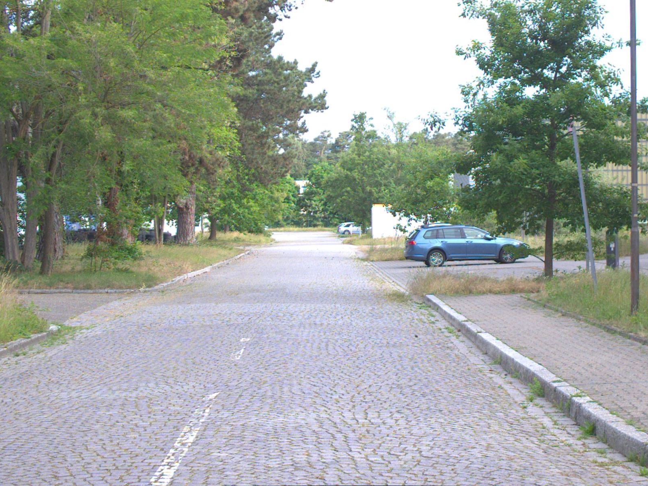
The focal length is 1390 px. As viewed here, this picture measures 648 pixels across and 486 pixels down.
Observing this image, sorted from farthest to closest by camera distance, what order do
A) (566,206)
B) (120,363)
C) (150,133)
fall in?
(150,133) > (566,206) > (120,363)

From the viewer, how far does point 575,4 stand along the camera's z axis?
29.8 meters

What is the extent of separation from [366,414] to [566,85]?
19.3 m

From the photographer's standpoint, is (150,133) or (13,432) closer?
(13,432)

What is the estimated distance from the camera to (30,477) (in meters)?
8.48

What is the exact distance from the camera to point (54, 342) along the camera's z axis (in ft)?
64.3

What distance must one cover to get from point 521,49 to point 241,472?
71.8 ft

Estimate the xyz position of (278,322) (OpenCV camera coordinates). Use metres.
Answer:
(-0.70, 1.21, 21.14)

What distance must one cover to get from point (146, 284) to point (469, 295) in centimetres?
955

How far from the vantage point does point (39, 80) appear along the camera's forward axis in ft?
104

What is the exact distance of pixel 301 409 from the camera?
37.9 feet

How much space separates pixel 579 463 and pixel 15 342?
34.3 ft

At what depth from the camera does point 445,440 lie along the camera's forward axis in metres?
10.1

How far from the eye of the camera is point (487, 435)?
34.2 feet

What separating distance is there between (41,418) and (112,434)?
127 centimetres

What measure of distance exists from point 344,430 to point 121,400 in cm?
263

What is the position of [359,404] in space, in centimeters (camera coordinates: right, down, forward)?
(30, 137, 1179)

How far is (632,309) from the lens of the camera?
734 inches

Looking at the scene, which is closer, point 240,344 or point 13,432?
point 13,432

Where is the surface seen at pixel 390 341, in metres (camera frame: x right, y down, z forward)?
(0.88, 1.30, 18.42)

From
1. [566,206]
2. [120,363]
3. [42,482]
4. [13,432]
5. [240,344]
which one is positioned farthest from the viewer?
[566,206]

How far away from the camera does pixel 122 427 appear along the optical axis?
34.4 feet

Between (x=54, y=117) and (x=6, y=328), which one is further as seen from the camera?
(x=54, y=117)
